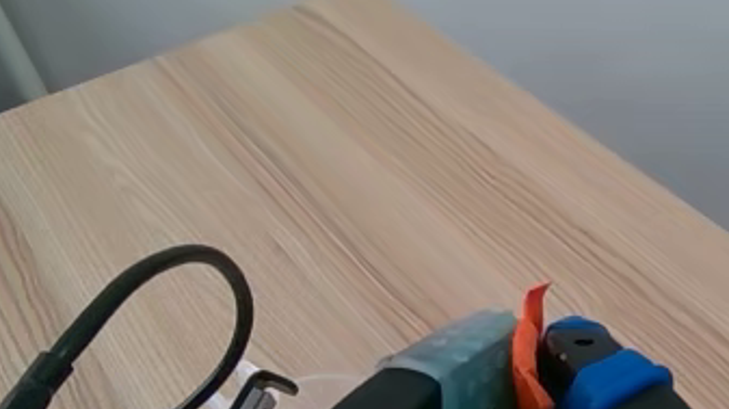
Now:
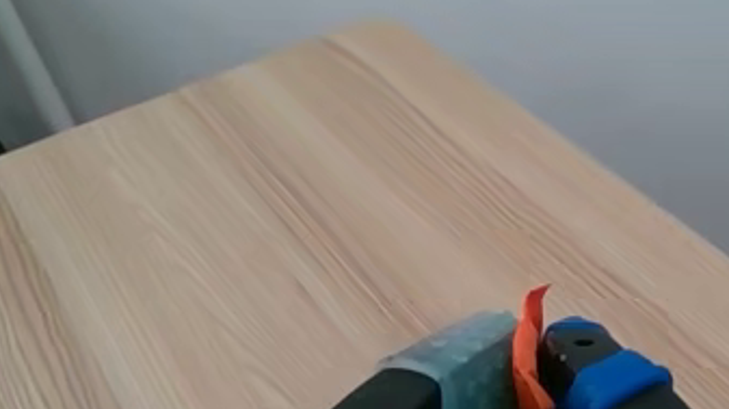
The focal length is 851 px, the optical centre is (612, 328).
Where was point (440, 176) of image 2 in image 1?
[417, 139]
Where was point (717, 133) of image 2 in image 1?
[695, 103]
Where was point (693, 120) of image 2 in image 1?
[672, 90]
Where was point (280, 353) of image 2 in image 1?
[259, 312]
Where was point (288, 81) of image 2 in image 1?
[265, 48]
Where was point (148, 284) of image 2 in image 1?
[126, 247]
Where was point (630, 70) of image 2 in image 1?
[609, 40]
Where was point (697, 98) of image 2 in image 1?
[676, 68]
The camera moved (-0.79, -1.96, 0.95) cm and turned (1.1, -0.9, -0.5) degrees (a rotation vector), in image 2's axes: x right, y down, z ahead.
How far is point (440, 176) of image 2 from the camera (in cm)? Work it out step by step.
Same point in image 1: (417, 139)
Lens distortion: small
Corrected for the turn = (417, 139) rotated by (-1.1, 0.9, 0.5) degrees = (433, 155)
Parallax in y = 155 - 176 = -21 px
Pixels from centre = 155 - 328 = -173 px
Depth = (focal length * move down - pixels from centre * move ahead) / parallax = (851 * (-1.96) - (-173) * 0.95) / (-21) = (-1667.96 - (-164.35)) / (-21) = -1503.61 / (-21) = 71.6 cm
